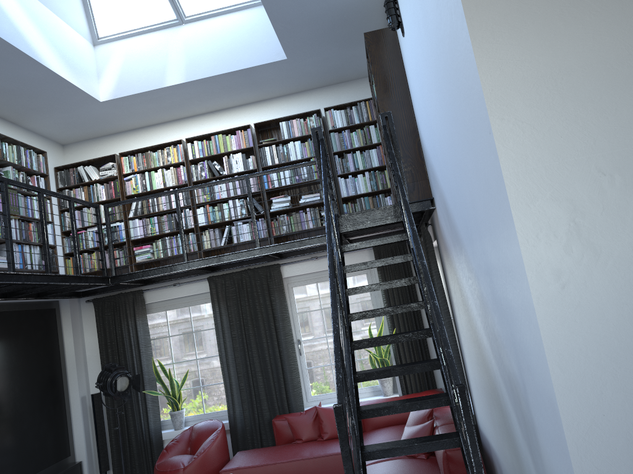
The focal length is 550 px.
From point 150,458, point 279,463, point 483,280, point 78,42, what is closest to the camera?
point 483,280

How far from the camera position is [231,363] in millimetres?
6654

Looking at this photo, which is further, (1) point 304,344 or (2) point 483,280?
(1) point 304,344

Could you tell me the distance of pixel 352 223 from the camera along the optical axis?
4.67 meters

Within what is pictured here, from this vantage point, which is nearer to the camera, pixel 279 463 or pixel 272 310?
pixel 279 463

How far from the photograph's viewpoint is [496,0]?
2191 millimetres

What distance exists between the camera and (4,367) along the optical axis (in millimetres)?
5727

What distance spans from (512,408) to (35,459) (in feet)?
17.5

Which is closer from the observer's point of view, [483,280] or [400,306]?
[483,280]

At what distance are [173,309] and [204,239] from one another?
110 cm

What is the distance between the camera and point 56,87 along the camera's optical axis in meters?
5.78

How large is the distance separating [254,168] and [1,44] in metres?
2.96

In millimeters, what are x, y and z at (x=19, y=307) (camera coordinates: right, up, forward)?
(-3325, -1031, 6132)

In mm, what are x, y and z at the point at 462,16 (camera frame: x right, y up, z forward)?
(598, 817, 2250)

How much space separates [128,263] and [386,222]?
3743 mm

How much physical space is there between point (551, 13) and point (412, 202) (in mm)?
2587

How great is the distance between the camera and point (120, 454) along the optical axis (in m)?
6.12

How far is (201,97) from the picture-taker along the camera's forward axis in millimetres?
6706

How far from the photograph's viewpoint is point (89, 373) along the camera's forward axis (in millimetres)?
6997

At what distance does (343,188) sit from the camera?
6.60m

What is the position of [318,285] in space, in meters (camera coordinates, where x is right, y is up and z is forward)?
(0.03, -0.89, 6.90)

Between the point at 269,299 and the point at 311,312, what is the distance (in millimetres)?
573

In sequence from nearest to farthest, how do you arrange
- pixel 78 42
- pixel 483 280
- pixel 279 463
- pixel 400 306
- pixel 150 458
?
pixel 483 280 → pixel 400 306 → pixel 279 463 → pixel 78 42 → pixel 150 458
